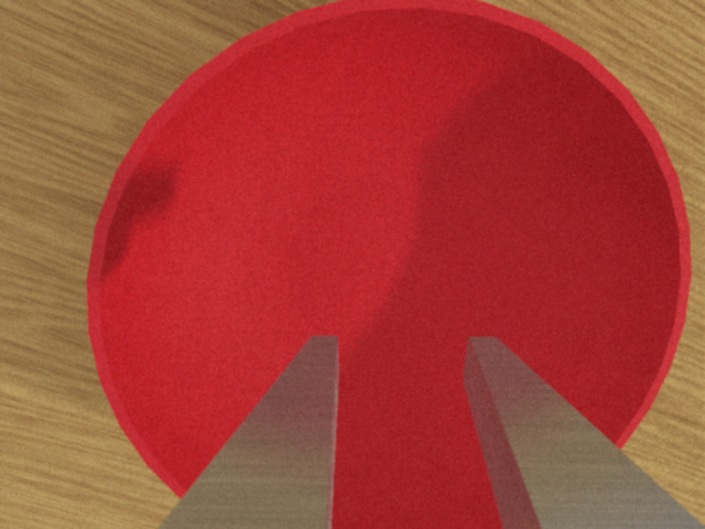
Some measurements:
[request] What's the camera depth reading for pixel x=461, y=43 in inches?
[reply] 5.2 in.
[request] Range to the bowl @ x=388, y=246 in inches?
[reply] 7.2 in.
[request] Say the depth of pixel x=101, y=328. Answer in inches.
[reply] 5.1 in.
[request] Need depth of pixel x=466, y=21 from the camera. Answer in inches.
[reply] 4.8 in.
